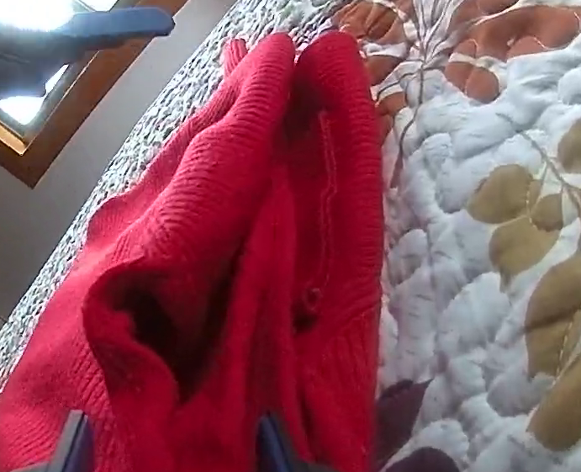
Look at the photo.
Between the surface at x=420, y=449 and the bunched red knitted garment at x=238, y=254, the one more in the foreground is the surface at x=420, y=449.
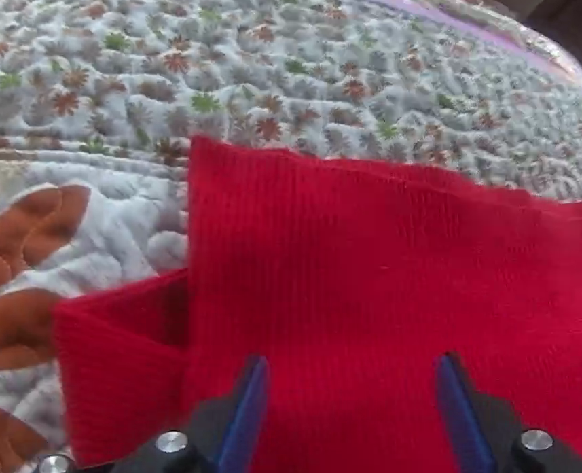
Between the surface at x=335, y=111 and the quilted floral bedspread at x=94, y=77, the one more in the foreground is the quilted floral bedspread at x=94, y=77.
